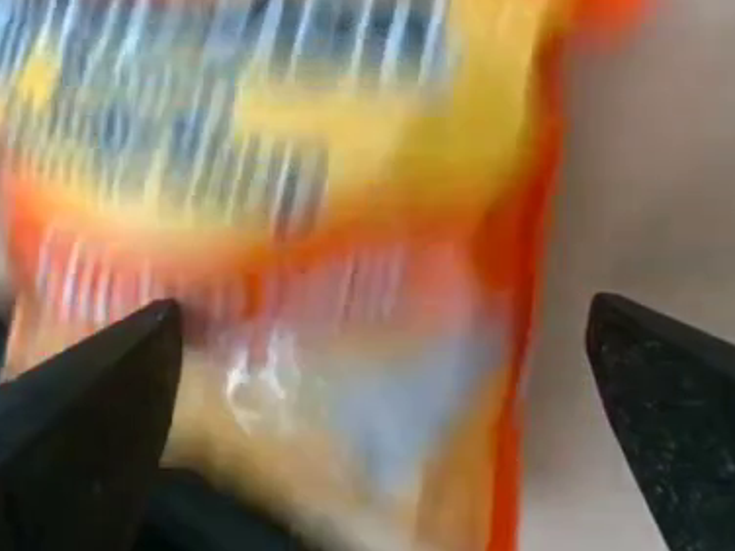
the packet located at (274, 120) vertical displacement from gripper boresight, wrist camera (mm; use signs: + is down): -35
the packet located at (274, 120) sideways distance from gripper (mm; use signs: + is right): -19
